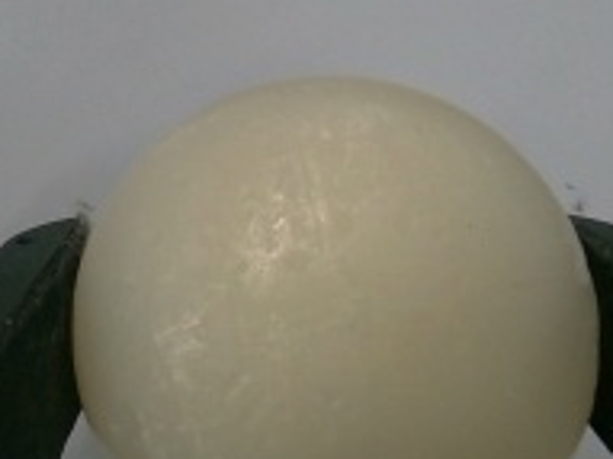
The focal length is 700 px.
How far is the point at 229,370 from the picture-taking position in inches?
2.87

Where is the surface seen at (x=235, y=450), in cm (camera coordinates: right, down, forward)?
(-0.7, 2.3, 7.2)

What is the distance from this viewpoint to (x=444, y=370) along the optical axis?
7.4 cm

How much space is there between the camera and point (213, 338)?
0.074 meters

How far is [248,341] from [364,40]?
100 millimetres

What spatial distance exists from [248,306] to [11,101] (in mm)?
96

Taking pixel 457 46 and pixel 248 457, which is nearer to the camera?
pixel 248 457

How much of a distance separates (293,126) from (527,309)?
0.109ft

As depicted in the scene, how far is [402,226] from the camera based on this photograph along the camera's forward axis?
0.251ft

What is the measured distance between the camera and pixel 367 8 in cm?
15.8

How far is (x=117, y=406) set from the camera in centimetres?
7.5

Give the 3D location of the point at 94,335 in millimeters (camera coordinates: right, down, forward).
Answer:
(-24, 12, 78)

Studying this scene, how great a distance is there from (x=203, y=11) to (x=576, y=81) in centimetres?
8.3

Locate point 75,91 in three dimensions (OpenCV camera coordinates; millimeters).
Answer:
(-50, -30, 145)

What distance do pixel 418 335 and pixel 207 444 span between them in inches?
0.98

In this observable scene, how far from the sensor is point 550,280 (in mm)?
82

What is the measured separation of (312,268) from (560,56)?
10.8cm

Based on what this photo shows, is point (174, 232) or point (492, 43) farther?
point (492, 43)

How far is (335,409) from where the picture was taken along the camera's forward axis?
0.237 feet

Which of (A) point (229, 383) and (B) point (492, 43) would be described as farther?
(B) point (492, 43)

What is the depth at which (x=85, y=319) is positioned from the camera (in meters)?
0.080
